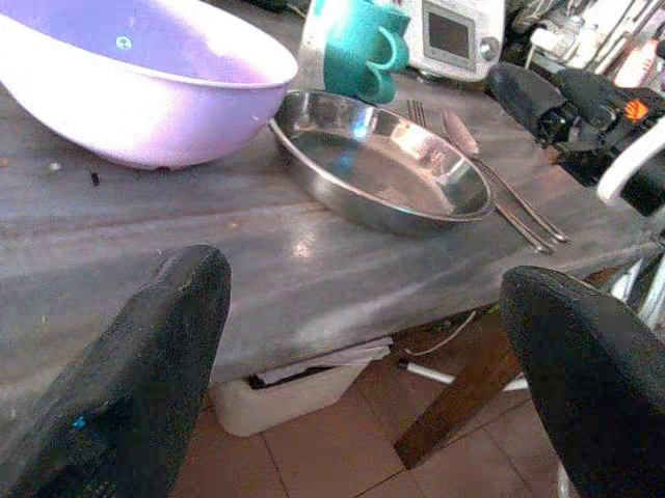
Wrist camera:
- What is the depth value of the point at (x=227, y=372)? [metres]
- Somewhere near 0.159 m.
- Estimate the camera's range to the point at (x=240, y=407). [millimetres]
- About 793 mm.
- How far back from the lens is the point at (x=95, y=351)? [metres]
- Approximately 0.062 m.
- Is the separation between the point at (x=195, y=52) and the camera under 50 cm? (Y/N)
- Y
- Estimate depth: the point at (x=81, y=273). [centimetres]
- About 16.0 cm.
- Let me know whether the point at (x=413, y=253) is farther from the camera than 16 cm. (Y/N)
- Y
